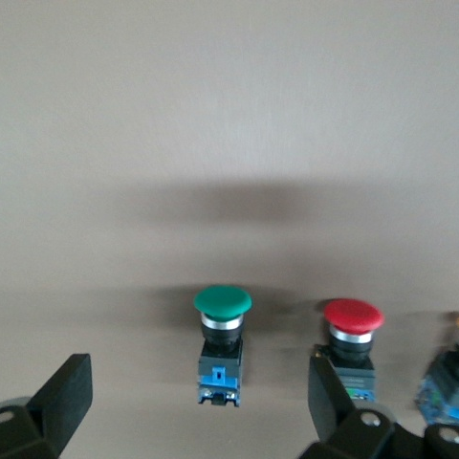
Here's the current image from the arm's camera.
> Set the gripper width for the green-capped button: how wide is it? Measure in millimeters. No need to be exact.
39 millimetres.
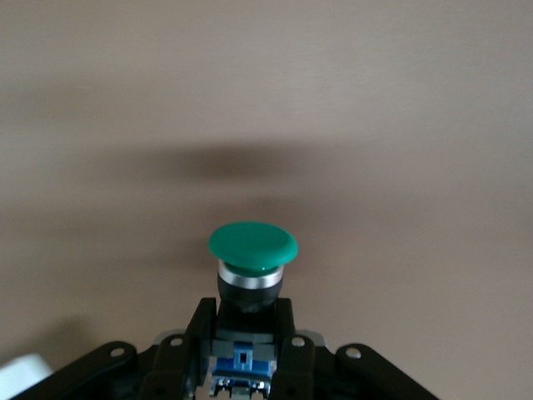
> Set the gripper width for the green button: how wide is it? Measure in millimeters. No need to be exact.
40 millimetres.
